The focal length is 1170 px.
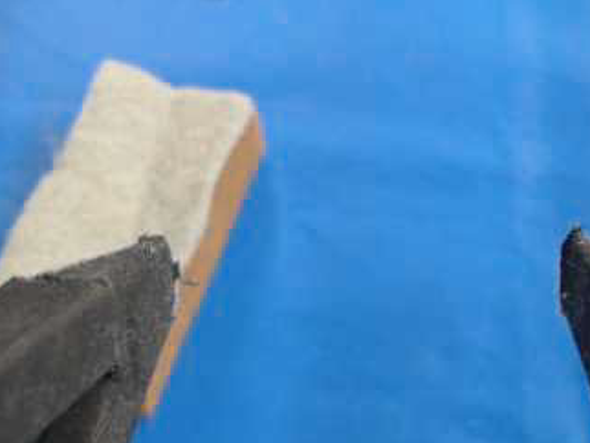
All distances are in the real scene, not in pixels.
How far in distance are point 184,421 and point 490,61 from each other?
0.18 metres

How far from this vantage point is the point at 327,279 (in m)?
0.38

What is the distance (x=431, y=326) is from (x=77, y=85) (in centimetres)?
15.4

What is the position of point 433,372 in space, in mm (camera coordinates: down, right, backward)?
(47, 43, -362)

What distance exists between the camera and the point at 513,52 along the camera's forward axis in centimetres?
43.4

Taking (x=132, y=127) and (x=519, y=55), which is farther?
(x=519, y=55)

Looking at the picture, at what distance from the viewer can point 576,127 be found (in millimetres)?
415

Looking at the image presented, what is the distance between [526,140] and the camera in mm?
411

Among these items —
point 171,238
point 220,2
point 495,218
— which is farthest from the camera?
point 220,2

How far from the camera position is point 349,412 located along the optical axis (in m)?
0.35

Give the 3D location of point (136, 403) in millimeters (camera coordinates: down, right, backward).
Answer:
(24, -21, -153)

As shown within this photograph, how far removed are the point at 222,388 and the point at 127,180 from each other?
7.1 cm

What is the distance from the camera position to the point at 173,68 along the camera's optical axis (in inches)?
16.75

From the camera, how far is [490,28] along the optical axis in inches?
17.31

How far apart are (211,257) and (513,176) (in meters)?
0.11

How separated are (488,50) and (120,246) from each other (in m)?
0.17

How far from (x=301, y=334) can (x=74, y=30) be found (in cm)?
15.0

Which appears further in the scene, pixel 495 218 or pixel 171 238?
pixel 495 218

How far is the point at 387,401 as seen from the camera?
35.6cm

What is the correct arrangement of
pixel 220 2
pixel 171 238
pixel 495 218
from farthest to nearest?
pixel 220 2 > pixel 495 218 > pixel 171 238

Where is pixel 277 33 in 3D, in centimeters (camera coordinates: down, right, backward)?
(-7.0, -0.6, -43.6)

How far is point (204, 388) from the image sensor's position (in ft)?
1.17
